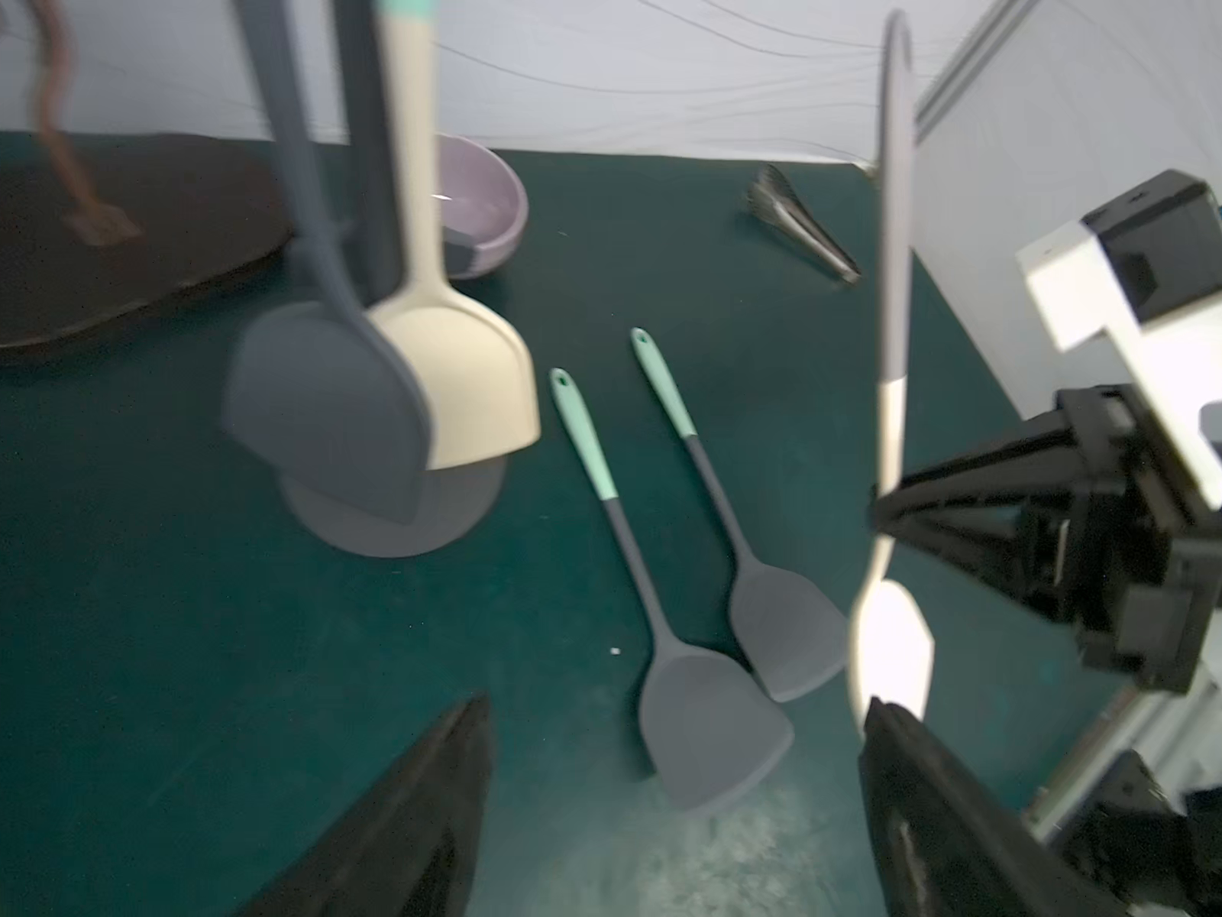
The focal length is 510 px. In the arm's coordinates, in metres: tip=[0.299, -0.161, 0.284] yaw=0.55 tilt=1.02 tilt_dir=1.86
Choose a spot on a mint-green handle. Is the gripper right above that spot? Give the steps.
Mint-green handle: pixel (647, 351)
Spot straight below the gripper: (508, 742)
Offset right in the image ≈ 0.079 m
Offset up in the image ≈ 0.295 m
Image right, in the arm's axes = (cos(yaw), sin(yaw)) = (cos(0.55), sin(0.55)) = (0.853, 0.523)
Image up, in the arm's axes = (-sin(yaw), cos(yaw)) = (-0.523, 0.853)
Move = offset right × image right + offset up × image up = 0.079 × (0.853, 0.523) + 0.295 × (-0.523, 0.853) = (-0.087, 0.293) m
New position = tip + move = (0.299, -0.161) + (-0.087, 0.293) = (0.212, 0.132) m
Length of the move = √((-0.087)² + 0.293²) = 0.306 m
Lined up (within 0.02 m)? 0.306 ≥ 0.02, so no
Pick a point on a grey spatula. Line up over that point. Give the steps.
Grey spatula: pixel (718, 733)
Spot straight below the gripper: (508, 742)
Offset right in the image ≈ 0.131 m
Offset up in the image ≈ 0.004 m
Image right, in the arm's axes = (cos(yaw), sin(yaw)) = (cos(0.55), sin(0.55)) = (0.853, 0.523)
Image up, in the arm's axes = (-sin(yaw), cos(yaw)) = (-0.523, 0.853)
Move = offset right × image right + offset up × image up = 0.131 × (0.853, 0.523) + 0.004 × (-0.523, 0.853) = (0.110, 0.072) m
New position = tip + move = (0.299, -0.161) + (0.110, 0.072) = (0.409, -0.089) m
Length of the move = √(0.110² + 0.072²) = 0.131 m
Lined up before moving (within 0.02 m)? 0.131 ≥ 0.02, so no
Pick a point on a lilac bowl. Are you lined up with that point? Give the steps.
Lilac bowl: pixel (483, 205)
Spot straight below the gripper: (508, 742)
Offset right in the image ≈ -0.079 m
Offset up in the image ≈ 0.371 m
Image right, in the arm's axes = (cos(yaw), sin(yaw)) = (cos(0.55), sin(0.55)) = (0.853, 0.523)
Image up, in the arm's axes = (-sin(yaw), cos(yaw)) = (-0.523, 0.853)
Move = offset right × image right + offset up × image up = -0.079 × (0.853, 0.523) + 0.371 × (-0.523, 0.853) = (-0.261, 0.275) m
New position = tip + move = (0.299, -0.161) + (-0.261, 0.275) = (0.038, 0.114) m
Length of the move = √((-0.261)² + 0.275²) = 0.379 m
Lined up (within 0.02 m)? 0.379 ≥ 0.02, so no
